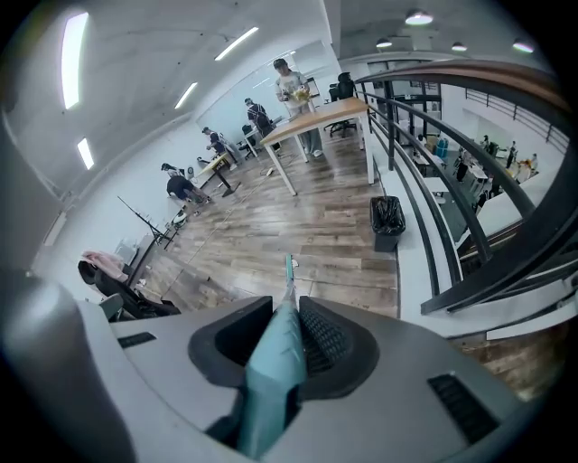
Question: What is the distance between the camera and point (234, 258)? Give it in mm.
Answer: Around 1493 millimeters

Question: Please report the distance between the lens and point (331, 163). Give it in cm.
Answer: Around 186.2 centimeters

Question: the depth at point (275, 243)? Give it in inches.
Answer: Around 53.4 inches

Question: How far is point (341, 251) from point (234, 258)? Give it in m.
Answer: Around 1.149 meters

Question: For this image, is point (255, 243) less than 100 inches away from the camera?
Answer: Yes

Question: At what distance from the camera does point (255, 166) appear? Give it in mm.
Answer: Around 3377 millimeters

